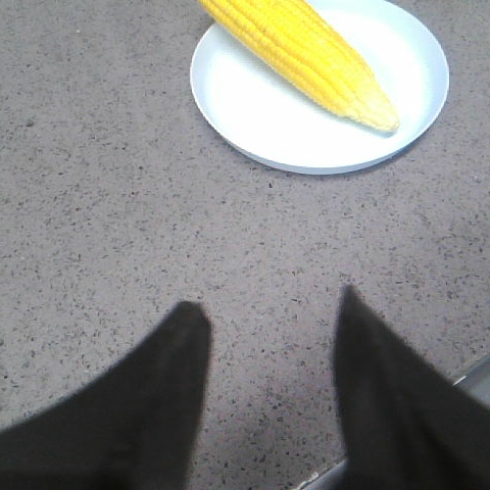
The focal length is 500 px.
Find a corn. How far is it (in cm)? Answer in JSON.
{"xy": [283, 31], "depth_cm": 33.8}
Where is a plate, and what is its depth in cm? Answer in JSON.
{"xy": [255, 109], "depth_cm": 36.2}
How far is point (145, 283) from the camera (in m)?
0.295
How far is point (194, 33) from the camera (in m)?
0.413
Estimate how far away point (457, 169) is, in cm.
33.3
